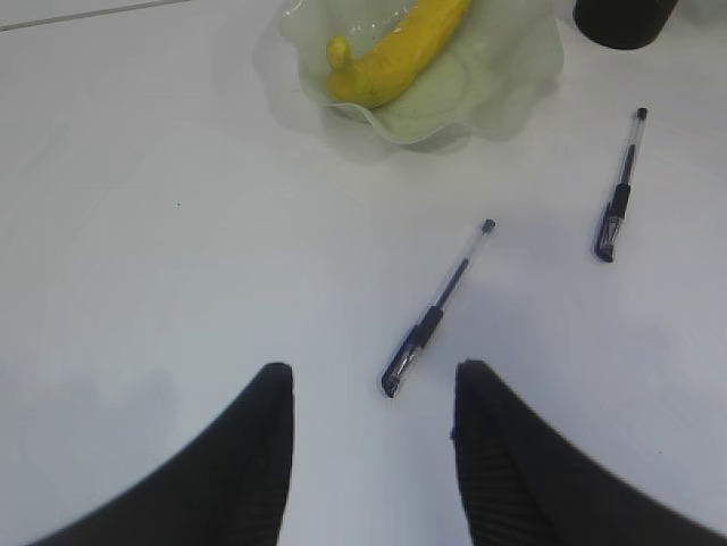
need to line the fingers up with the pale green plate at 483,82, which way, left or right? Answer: Right, judging by the image.
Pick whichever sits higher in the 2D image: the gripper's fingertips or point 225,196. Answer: In the 2D image, point 225,196 appears higher than the gripper's fingertips.
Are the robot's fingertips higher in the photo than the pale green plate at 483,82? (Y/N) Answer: N.
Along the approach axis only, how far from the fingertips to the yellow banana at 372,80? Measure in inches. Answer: 13.2in in the pointing direction.
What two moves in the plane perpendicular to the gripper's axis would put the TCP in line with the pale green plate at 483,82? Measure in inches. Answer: Go 3.8in right and 1.5in up.
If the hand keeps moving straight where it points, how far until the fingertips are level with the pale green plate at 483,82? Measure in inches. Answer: I'd say 15.6in.
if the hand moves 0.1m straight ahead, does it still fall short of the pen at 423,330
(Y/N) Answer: Y.
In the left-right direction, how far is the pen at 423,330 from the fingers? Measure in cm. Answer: About 3.5cm right, I think.
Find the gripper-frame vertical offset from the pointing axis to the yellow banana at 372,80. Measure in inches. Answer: Shift 1.7in up.
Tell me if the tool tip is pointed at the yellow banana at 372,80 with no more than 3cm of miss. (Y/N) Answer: N.
